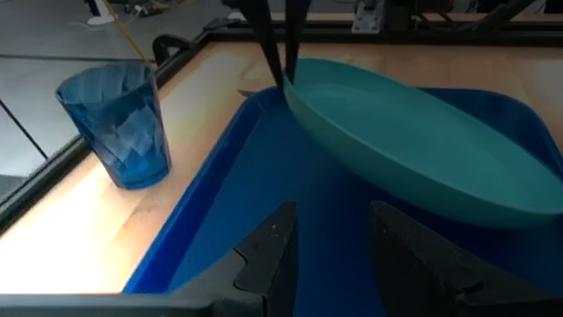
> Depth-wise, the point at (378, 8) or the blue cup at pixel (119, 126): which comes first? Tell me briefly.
The blue cup at pixel (119, 126), it seems.
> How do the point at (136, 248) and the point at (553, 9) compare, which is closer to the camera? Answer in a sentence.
Pretty sure it's the point at (136, 248).
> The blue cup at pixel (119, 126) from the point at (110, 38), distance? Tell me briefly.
Roughly 3.687 m in a straight line.
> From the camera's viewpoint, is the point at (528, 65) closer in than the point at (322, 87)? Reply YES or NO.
NO
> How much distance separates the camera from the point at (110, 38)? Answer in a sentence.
The depth is 3.559 m.
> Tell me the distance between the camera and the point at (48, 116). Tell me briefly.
Maybe 2.498 m.
